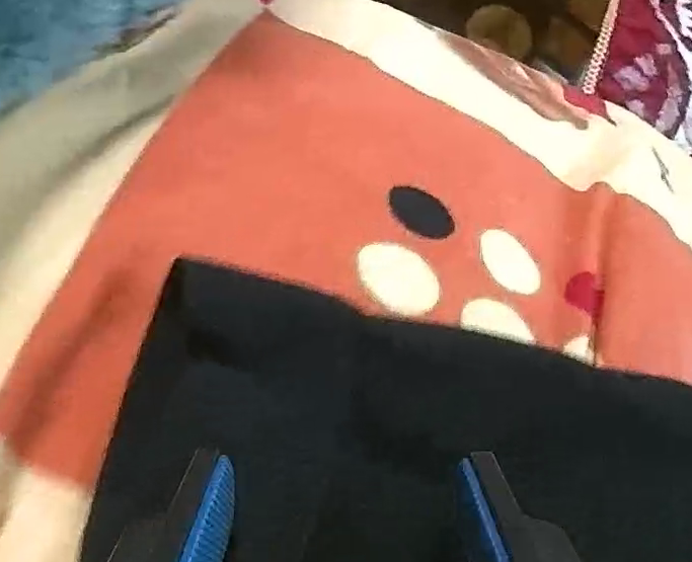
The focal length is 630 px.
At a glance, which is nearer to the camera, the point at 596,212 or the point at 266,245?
the point at 266,245

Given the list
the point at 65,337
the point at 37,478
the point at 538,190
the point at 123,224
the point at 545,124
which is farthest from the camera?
the point at 545,124

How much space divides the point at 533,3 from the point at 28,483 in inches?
27.97

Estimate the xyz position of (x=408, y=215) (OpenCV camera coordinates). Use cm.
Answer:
(2.8, -2.9, 27.3)

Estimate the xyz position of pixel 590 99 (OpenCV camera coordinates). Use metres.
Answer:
(0.183, -0.139, 0.433)

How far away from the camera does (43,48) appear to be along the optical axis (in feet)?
0.580

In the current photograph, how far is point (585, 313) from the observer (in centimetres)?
28.1

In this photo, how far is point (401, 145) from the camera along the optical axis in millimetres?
297

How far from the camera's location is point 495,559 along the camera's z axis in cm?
9.1

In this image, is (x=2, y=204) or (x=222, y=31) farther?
(x=222, y=31)

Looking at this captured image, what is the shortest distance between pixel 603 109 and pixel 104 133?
357mm

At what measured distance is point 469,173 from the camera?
308 millimetres

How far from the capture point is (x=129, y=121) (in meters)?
0.237

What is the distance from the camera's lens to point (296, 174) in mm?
258

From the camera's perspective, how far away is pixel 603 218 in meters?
0.326

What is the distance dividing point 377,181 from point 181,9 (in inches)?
5.20

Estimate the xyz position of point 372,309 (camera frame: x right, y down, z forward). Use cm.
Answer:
(1.0, 1.1, 23.8)

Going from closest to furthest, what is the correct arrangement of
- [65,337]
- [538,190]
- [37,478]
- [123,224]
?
1. [37,478]
2. [65,337]
3. [123,224]
4. [538,190]

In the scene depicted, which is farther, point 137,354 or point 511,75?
point 511,75

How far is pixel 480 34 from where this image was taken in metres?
0.721

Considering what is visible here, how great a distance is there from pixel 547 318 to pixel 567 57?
0.550 m

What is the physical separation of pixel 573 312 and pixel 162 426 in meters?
0.195

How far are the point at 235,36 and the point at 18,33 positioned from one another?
0.450ft
